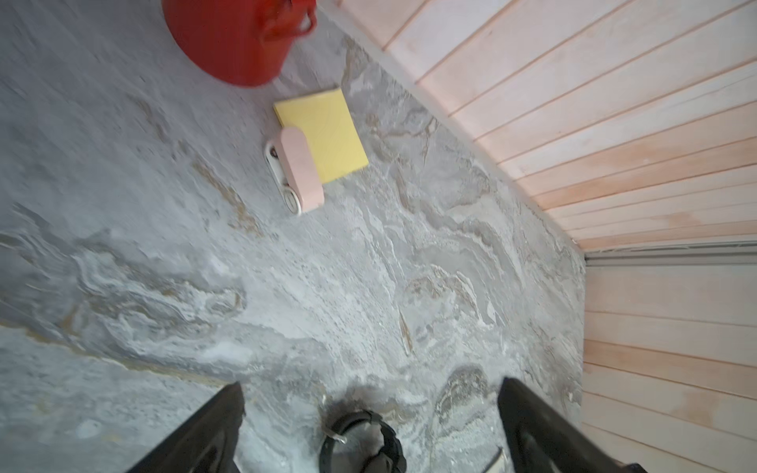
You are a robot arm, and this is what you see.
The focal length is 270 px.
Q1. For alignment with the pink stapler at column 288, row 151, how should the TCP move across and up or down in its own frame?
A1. 7 centimeters left, then 5 centimeters up

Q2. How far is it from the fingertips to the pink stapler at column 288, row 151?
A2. approx. 18 centimeters

